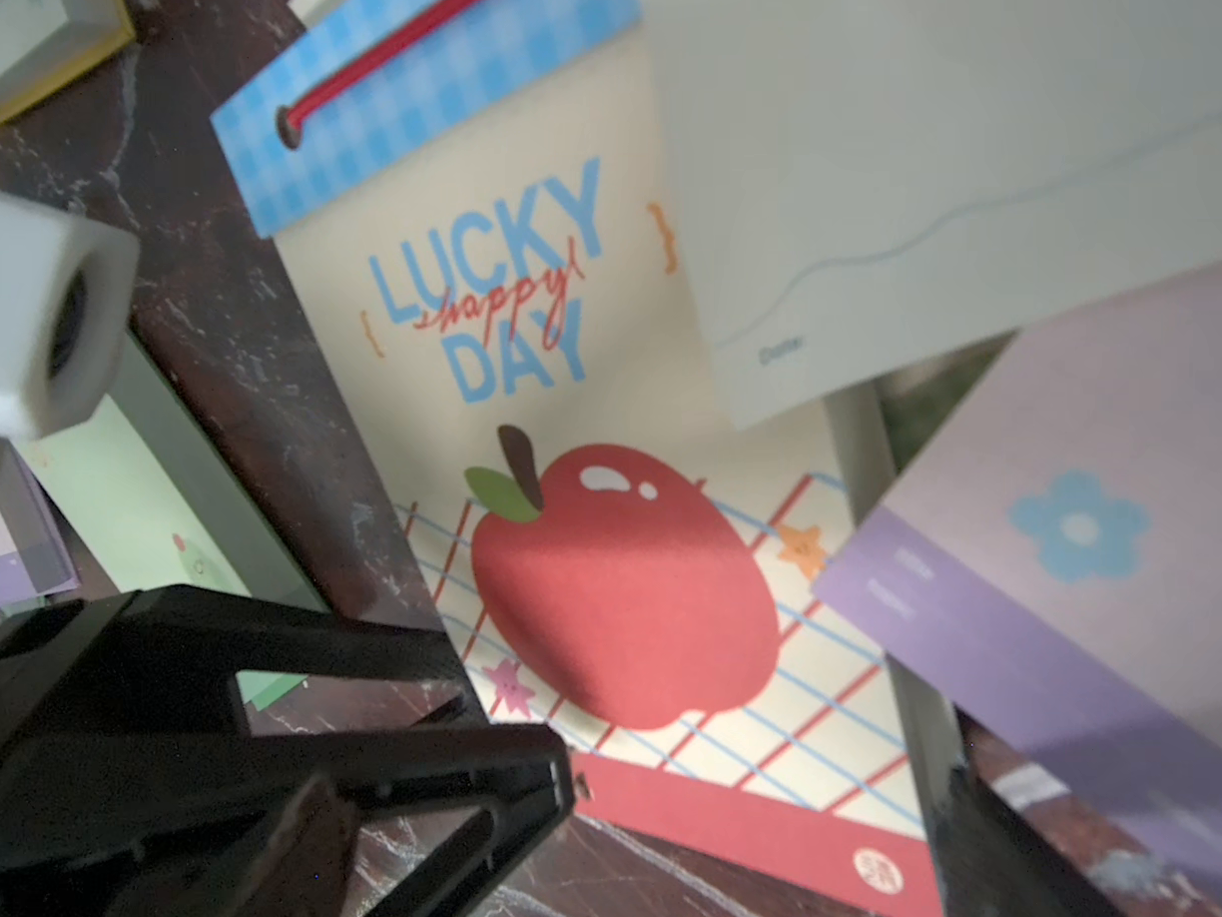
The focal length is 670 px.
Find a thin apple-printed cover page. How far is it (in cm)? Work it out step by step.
Pixel: (626, 536)
Endpoints: (448, 132), (812, 887)
Apparent size = √((812 - 448)² + (887 - 132)²) = 838 px
Actual size ≈ 12.7 cm
Depth = focal length · actual size / apparent size = 670 · 12.7 / 838 = 10.2 cm
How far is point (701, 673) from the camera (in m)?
0.109
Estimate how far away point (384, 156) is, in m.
0.097
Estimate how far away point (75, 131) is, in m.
0.172
